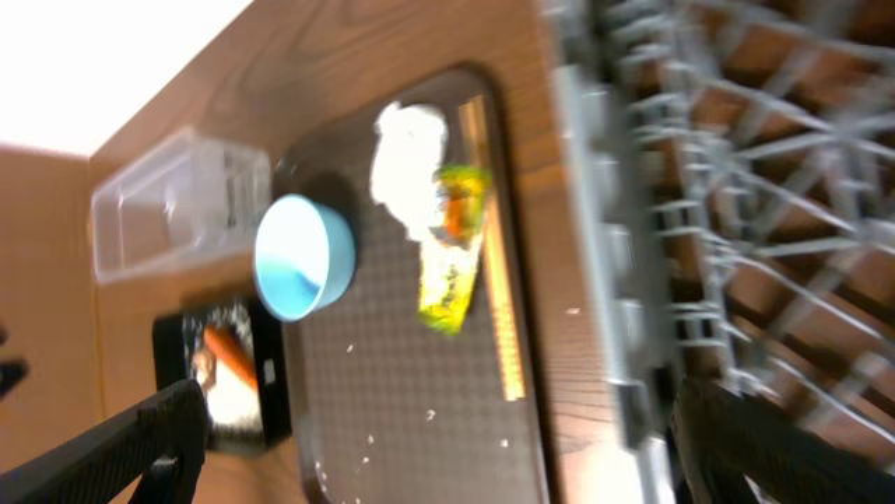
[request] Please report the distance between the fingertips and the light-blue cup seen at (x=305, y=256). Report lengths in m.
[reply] Approximately 0.432 m.
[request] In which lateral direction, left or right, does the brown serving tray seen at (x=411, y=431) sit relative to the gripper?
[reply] I'd say left.
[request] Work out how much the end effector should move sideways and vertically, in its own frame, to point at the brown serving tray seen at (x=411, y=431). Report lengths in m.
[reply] Go 0.030 m left and 0.252 m down.
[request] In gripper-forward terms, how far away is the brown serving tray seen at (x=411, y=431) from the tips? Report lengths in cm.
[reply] 23.6 cm forward.
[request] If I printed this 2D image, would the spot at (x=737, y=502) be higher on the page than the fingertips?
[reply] No.
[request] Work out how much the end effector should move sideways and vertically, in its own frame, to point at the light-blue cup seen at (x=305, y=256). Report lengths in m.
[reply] Shift 0.154 m left and 0.143 m down.
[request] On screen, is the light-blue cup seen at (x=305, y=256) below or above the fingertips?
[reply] The light-blue cup seen at (x=305, y=256) appears above the fingertips in the photo.
